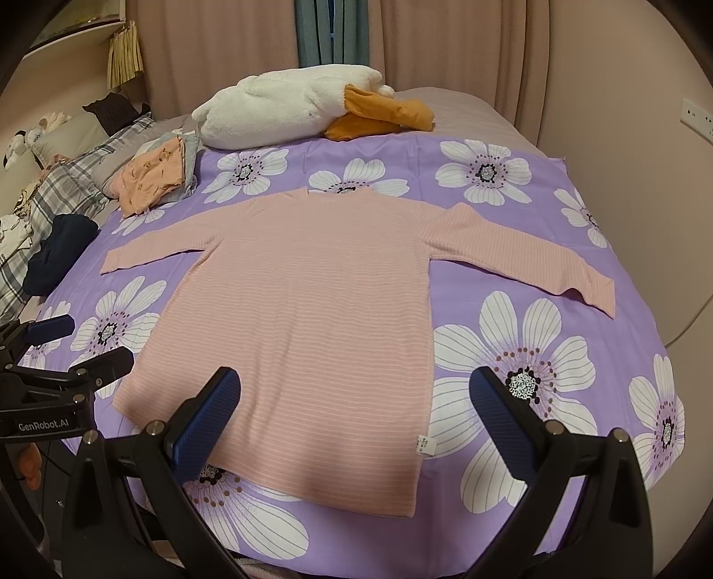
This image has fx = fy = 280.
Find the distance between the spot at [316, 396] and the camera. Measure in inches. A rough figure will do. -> ~10 inches
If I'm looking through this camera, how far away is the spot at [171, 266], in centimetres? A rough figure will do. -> ~42 centimetres
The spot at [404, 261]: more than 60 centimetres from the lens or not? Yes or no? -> No
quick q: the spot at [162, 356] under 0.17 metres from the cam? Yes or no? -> No
